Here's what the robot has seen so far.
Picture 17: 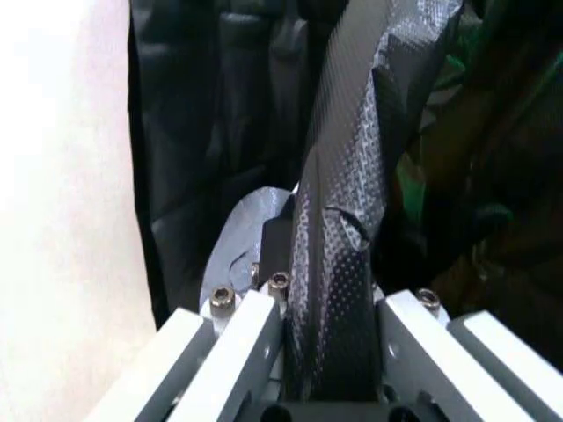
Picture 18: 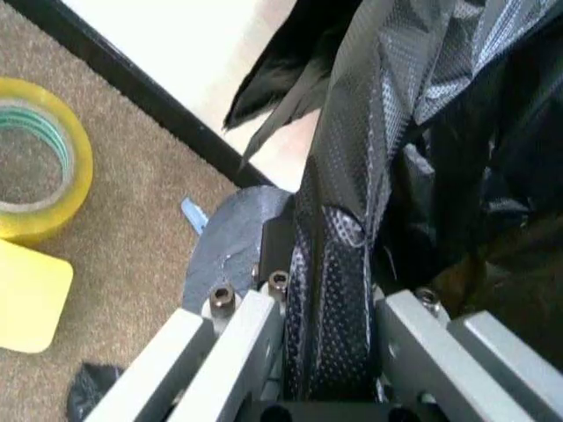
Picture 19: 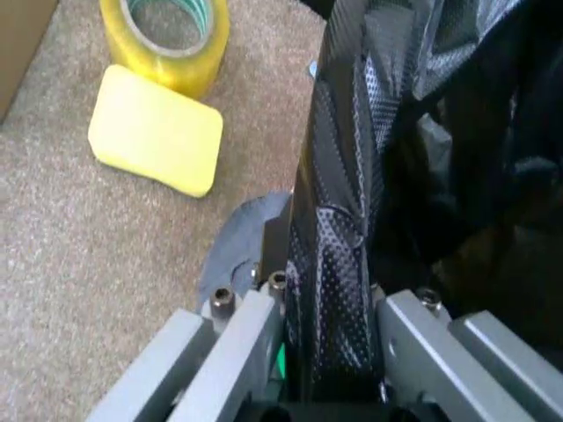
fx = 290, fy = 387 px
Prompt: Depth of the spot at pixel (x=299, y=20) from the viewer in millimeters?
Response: 409 millimetres.

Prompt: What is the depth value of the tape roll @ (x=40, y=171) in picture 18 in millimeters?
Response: 327 millimetres.

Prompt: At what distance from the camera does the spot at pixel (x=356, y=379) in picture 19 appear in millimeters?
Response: 81 millimetres.

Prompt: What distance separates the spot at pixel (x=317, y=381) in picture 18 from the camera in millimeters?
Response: 82 millimetres.

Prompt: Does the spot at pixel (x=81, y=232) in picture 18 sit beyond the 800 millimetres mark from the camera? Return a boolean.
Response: False

